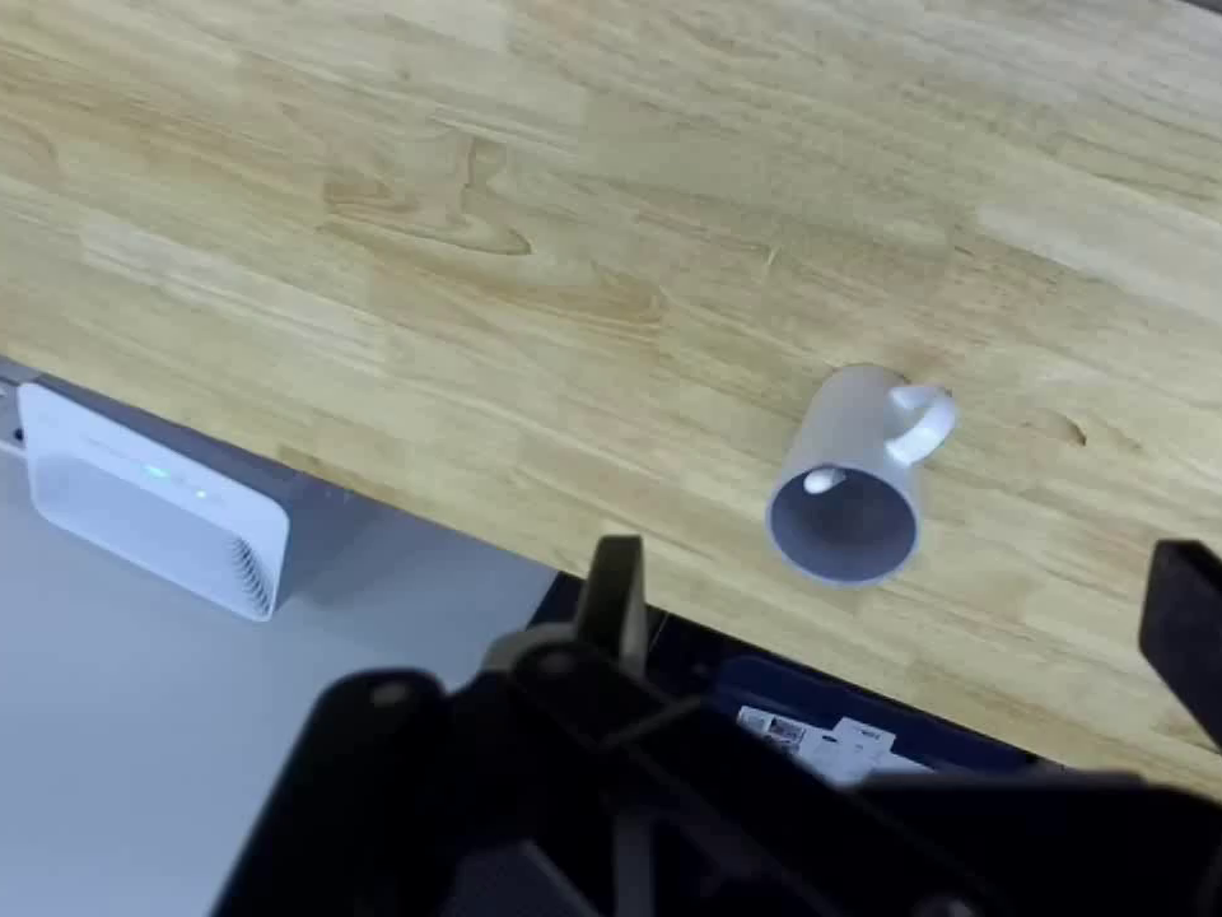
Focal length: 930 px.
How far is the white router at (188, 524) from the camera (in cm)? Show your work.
Physical span ≈ 35.9 cm
Opposite edges: (23, 443), (282, 570)
Apparent span = sqrt((282 - 23)^2 + (570 - 443)^2) = 288 px
Depth = focal length * physical span / apparent span = 930 * 35.9 / 288 = 115.9 cm
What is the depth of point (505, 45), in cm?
53.5
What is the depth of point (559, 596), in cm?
145.7
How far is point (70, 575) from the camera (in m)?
1.24
